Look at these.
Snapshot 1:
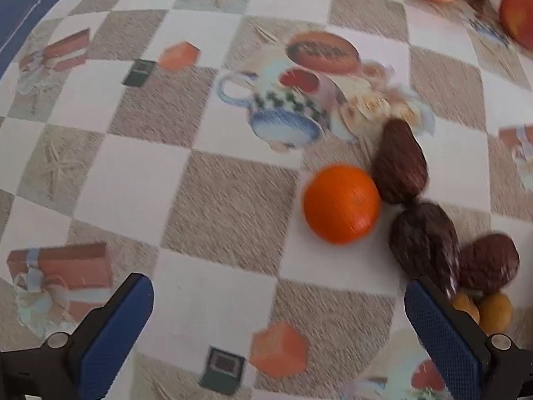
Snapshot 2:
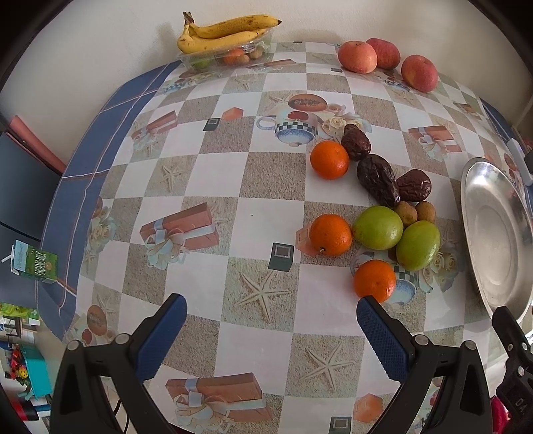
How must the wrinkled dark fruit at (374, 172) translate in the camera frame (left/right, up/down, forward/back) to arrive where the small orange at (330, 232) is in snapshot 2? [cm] Left by 5 centimetres, down by 6 centimetres, back by 1 centimetre.
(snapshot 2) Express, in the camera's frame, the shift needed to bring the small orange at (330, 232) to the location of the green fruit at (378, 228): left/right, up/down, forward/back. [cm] Right by 4 centimetres, up by 0 centimetres, back by 1 centimetre.
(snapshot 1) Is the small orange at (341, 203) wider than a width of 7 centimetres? No.
